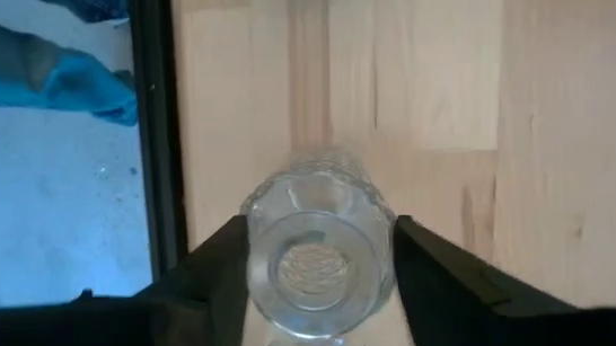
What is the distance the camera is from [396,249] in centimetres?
10.2

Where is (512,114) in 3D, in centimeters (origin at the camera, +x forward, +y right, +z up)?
(20.2, 11.0, 3.2)

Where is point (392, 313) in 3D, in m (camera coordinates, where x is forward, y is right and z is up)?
(0.228, 0.052, -0.087)

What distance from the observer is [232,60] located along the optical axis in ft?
0.707

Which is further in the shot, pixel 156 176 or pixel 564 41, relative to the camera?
pixel 156 176

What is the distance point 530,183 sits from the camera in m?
0.207

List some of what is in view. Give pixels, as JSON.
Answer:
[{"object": "small clear ribbed glass vase", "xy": [317, 259]}]

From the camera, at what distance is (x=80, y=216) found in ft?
3.017

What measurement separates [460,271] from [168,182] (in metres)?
0.197

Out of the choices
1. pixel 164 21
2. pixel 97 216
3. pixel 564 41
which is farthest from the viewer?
pixel 97 216

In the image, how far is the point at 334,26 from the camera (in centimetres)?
20.6

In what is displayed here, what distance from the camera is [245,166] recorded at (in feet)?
0.737

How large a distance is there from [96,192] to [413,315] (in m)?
0.987

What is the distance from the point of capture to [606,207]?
205mm

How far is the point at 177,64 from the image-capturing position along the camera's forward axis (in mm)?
221

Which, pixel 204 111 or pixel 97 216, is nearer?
pixel 204 111

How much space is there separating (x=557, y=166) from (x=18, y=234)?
3.994 feet
